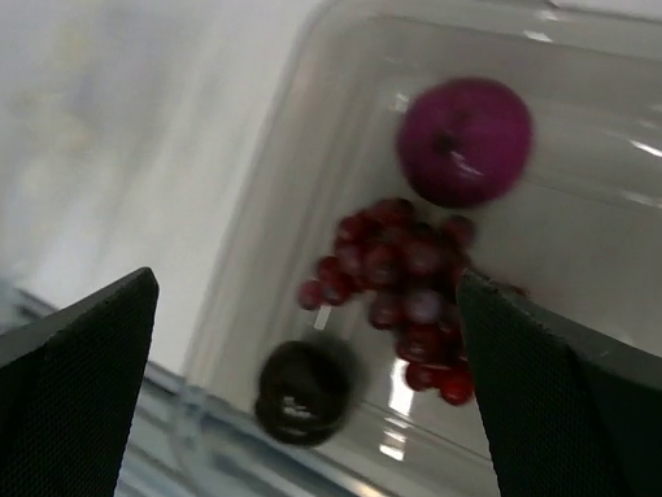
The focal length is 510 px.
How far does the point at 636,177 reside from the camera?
12.37 inches

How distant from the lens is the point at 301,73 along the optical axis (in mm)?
395

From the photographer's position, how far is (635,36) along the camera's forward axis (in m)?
0.248

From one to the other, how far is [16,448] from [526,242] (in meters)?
0.314

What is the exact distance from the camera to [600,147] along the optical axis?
0.320 metres

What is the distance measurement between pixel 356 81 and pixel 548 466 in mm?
332

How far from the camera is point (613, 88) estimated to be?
0.923 ft

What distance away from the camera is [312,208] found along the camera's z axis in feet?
1.253

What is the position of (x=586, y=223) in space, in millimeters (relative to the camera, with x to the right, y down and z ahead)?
(159, -17, 323)

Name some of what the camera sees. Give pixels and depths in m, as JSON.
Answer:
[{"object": "bag", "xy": [8, 130], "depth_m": 0.484}]

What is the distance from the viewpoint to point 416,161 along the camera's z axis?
0.307m

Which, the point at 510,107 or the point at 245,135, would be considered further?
the point at 245,135

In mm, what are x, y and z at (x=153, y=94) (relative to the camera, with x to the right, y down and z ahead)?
(-156, -138, 435)

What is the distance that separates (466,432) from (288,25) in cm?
33.0

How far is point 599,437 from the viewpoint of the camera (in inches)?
3.11

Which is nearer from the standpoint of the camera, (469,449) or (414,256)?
(414,256)

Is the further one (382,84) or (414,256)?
(382,84)

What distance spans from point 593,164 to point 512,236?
0.065 m
